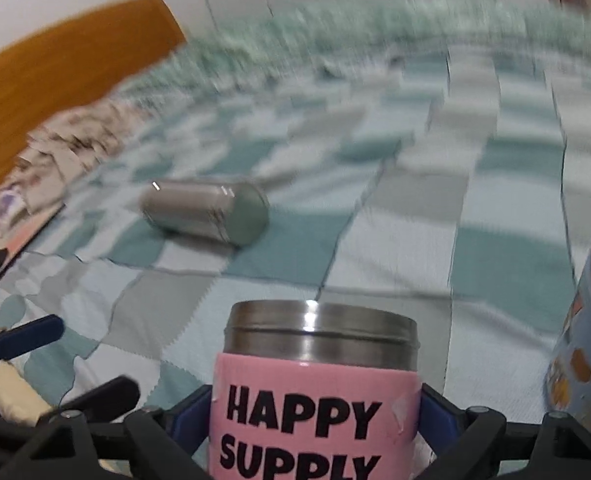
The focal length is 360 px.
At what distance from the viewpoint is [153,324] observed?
300mm

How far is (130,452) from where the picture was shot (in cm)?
7.3

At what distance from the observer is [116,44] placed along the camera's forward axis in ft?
4.832

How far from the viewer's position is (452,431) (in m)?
0.088

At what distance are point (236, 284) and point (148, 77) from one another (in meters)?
1.177

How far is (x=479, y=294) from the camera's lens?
0.230m

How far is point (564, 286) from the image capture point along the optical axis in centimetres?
21.5

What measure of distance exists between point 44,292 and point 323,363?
1.517ft

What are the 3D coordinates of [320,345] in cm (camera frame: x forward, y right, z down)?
(9.7, 0.7, 2.9)

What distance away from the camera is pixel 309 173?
1.419 feet

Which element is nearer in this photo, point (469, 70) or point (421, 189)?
point (421, 189)

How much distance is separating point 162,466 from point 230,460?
4.0cm

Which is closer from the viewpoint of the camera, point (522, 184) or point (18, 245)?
point (522, 184)

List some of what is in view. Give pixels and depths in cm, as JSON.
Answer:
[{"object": "steel cup", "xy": [206, 216], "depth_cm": 34.4}, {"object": "pink cup", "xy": [317, 391], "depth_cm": 9.1}]

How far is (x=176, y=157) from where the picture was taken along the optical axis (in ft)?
2.150

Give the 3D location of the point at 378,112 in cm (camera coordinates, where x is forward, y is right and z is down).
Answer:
(54.4, 12.7, -20.4)

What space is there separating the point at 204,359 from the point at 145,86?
1206 mm
